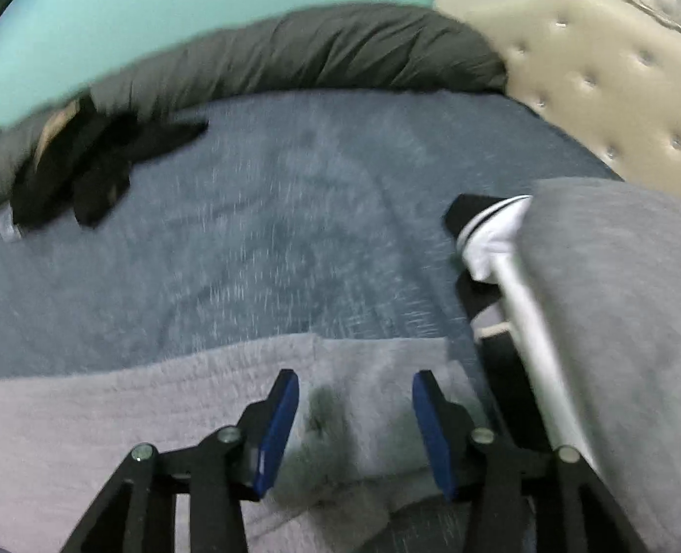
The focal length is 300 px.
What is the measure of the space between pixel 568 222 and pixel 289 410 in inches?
5.43

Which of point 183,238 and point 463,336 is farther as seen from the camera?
point 183,238

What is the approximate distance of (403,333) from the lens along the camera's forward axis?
0.674ft

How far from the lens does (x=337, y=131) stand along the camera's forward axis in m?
0.40

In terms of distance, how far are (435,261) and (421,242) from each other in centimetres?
2.4

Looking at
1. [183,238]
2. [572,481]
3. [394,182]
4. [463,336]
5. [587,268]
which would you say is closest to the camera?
[572,481]

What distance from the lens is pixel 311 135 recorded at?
39.8 centimetres

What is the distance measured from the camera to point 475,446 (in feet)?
0.21

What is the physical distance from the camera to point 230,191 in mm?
320

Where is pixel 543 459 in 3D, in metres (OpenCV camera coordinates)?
(0.057, 0.050, 0.059)

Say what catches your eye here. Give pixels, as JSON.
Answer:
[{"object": "cream headboard", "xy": [627, 86]}]

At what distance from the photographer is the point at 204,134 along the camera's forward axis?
1.426 ft

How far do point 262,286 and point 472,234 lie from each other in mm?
159

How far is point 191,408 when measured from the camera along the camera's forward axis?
161mm

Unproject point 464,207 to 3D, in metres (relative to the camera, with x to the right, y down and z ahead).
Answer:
(0.081, -0.047, 0.186)

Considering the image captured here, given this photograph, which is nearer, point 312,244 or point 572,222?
point 572,222

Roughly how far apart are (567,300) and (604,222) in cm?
4.3

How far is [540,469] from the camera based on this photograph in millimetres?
56
